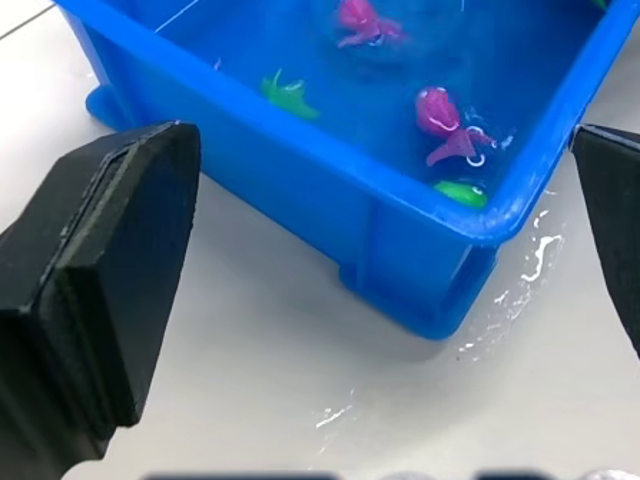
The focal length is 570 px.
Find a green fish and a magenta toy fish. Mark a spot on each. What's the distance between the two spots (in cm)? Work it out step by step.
Green fish: at (288, 96), depth: about 25.5 cm
Magenta toy fish: at (358, 15), depth: about 27.0 cm
Difference in the image plane: about 5.2 cm
Depth difference = 27.0 - 25.5 = 1.5 cm
Straight-line distance = sqrt(difference in the image plane^2 + depth difference^2) = sqrt(5.2^2 + 1.5^2) = 5.4 cm
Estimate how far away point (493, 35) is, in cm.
28.2
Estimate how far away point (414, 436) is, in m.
0.187
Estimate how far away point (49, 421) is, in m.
0.060
